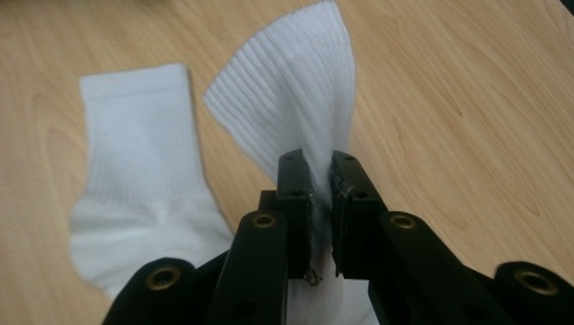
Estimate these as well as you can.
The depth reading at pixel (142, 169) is 19.4 centimeters.
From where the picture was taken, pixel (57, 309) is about 17.0 centimeters away.
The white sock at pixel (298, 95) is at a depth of 10.2 centimeters.
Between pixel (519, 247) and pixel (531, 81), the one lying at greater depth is pixel (531, 81).
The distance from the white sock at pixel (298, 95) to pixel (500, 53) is 27.5 centimeters.
